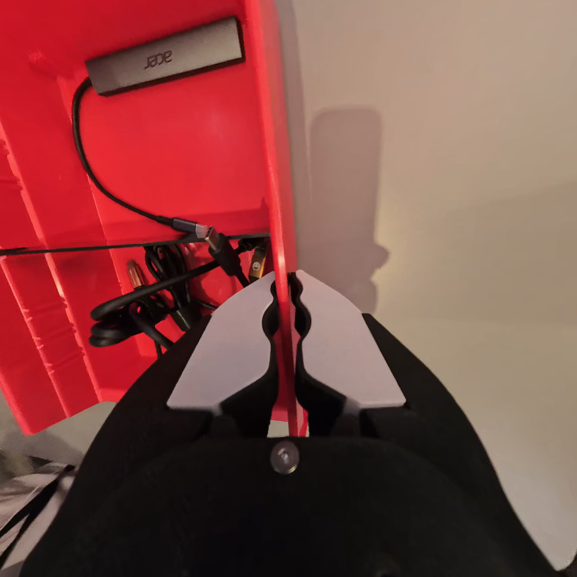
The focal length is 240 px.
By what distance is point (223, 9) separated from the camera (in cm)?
14.8

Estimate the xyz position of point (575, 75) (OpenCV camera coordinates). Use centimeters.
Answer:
(16.2, -12.0, 13.7)

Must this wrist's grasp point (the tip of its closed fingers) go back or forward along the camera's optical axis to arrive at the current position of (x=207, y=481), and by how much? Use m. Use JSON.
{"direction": "back", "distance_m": 0.099}

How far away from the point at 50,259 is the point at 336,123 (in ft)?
0.792

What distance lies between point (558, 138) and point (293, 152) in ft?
0.535

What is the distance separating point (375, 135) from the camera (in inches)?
6.55

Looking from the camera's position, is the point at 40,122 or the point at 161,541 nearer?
the point at 161,541

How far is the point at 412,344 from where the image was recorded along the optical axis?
0.204m

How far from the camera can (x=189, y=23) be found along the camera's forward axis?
0.508 ft

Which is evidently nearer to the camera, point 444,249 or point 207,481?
point 207,481

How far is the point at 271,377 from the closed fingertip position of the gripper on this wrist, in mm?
79

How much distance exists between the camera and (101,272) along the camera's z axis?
22.5cm

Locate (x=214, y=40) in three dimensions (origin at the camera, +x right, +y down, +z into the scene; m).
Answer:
(-0.048, -0.160, 0.157)

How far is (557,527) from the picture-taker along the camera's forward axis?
0.225 metres

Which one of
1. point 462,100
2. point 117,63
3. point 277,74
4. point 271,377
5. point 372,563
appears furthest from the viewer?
point 117,63

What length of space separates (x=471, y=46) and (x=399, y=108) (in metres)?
0.046

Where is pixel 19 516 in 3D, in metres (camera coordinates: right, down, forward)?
(-0.418, 0.355, 0.376)

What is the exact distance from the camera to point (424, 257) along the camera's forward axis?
18.3cm

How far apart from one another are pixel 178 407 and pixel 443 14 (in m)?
0.238

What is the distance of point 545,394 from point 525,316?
0.232 ft

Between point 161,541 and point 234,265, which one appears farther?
point 234,265

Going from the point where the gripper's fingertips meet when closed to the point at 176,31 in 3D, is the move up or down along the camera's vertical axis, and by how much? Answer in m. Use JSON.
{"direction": "up", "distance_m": 0.163}

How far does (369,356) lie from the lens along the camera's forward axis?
3.06 inches

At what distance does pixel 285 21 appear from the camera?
157mm

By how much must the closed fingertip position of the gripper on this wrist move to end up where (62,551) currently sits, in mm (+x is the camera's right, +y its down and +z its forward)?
(-37, 52, -104)

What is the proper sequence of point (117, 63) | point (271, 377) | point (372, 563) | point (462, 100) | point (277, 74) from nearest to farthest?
point (372, 563), point (271, 377), point (277, 74), point (462, 100), point (117, 63)

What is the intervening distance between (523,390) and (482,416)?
38mm
